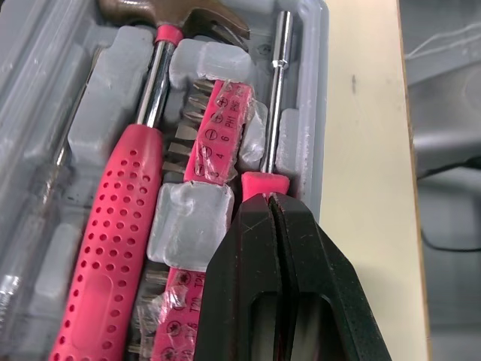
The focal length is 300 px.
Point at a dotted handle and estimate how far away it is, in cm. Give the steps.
Position in the image: (92, 332)
Edges: (83, 238), (143, 255)
Size in the image = sqrt((143 - 83)^2 + (255 - 238)^2) = 62 px
Real size: about 2.1 cm
Depth = focal length * real size / size in the image = 300 * 2.1 / 62 = 10.2 cm
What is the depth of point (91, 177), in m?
0.117
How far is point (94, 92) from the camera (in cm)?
12.2
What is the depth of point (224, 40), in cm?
14.1
